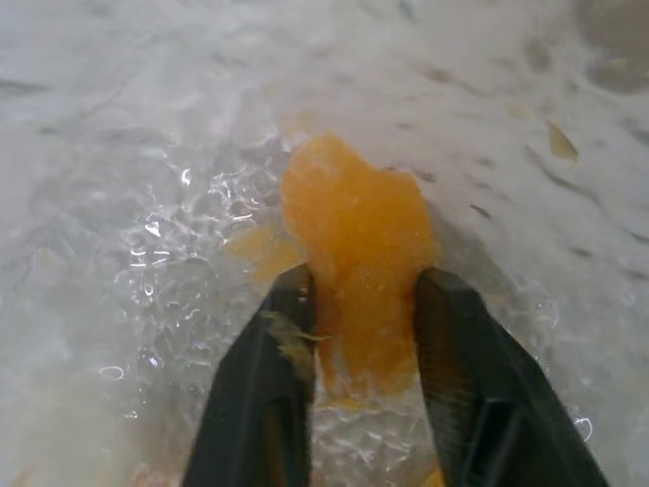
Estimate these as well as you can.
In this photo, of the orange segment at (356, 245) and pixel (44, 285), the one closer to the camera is the orange segment at (356, 245).
